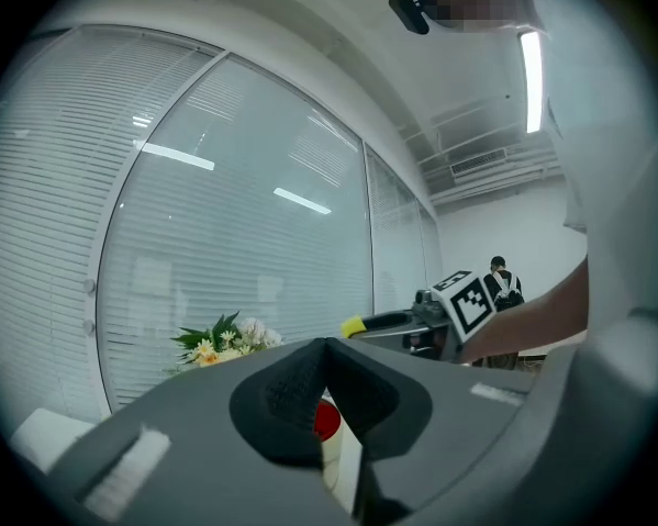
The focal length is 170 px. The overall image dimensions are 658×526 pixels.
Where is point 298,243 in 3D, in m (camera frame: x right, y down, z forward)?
(-0.119, -0.077, 0.633)

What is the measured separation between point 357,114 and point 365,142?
0.364 m

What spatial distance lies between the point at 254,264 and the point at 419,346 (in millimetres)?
489

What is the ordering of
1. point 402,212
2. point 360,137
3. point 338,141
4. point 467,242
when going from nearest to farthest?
point 338,141
point 360,137
point 402,212
point 467,242

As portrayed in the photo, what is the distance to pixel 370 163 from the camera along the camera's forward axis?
3.931ft

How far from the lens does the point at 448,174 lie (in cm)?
246.2

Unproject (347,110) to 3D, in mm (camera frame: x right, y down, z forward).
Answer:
(160, -1297, 1093)

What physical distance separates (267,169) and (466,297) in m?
0.699

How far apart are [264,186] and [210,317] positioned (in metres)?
0.475

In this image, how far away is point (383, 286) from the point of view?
1036mm

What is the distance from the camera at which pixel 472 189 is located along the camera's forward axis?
6.954 feet

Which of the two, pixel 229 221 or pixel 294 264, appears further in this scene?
pixel 294 264

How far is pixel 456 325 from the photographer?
0.527ft

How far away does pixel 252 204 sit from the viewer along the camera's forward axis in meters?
0.517

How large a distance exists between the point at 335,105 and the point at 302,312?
1477 mm

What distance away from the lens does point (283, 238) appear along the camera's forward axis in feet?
1.936

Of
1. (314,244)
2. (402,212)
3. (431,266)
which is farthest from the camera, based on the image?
(431,266)

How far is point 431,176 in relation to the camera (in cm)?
264.5

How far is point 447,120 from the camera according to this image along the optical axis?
5.334 feet

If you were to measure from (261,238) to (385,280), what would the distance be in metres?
0.812

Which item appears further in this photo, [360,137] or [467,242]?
[467,242]

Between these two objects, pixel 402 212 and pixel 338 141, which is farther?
pixel 402 212

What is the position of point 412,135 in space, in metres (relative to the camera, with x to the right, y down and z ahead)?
(1.314, -1.993, 2.036)
